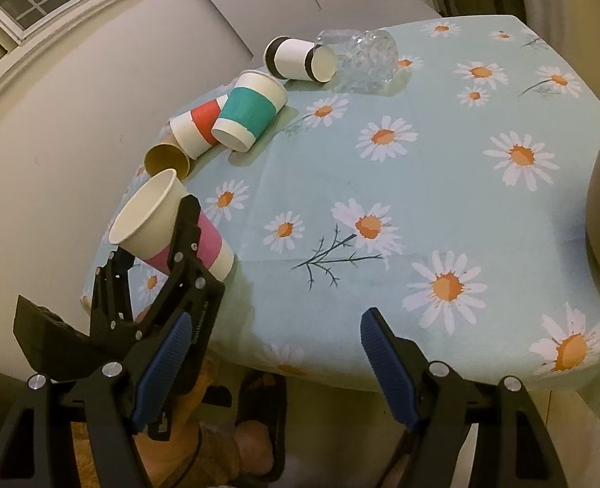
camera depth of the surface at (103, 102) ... 69 cm.
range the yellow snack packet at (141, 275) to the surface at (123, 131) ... Not in this picture.
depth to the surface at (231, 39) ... 131 cm.
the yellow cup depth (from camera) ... 38 cm.
